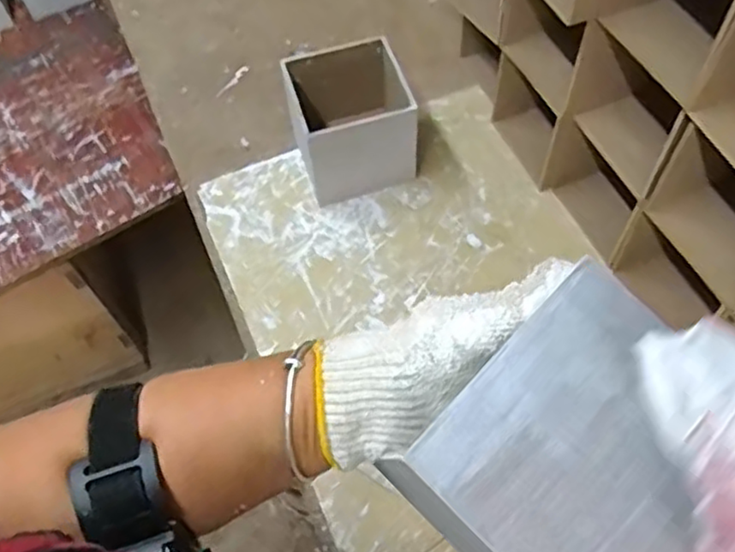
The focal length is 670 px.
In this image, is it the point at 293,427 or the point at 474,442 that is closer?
the point at 474,442

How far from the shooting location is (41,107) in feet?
3.630

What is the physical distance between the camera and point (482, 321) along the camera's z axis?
26.7 centimetres

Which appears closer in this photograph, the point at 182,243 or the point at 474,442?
the point at 474,442

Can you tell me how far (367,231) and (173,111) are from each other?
0.306 metres

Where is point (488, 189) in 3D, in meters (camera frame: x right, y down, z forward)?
(0.131, -0.094, 0.726)

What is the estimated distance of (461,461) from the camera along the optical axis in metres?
0.244

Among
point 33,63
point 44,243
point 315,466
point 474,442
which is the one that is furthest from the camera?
point 33,63

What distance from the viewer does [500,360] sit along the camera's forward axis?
0.838 ft

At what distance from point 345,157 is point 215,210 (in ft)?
0.538

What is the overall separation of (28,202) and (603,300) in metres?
0.947

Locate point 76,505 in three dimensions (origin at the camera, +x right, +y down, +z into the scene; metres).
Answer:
(-0.119, 0.094, 0.274)

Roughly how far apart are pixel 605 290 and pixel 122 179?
892 mm

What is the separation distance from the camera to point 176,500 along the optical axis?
0.945 feet

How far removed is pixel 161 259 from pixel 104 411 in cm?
101.1

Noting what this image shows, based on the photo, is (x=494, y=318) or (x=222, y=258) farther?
(x=222, y=258)

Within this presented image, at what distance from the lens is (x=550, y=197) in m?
0.711

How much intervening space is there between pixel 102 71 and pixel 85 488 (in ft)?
3.394

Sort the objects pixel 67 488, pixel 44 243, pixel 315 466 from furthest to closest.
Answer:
pixel 44 243
pixel 315 466
pixel 67 488

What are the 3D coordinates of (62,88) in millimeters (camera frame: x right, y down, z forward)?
(-513, -316, 1130)

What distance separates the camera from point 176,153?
77.5 cm

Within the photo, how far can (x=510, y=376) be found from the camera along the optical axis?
0.254 meters

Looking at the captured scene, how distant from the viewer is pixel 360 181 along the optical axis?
701 millimetres
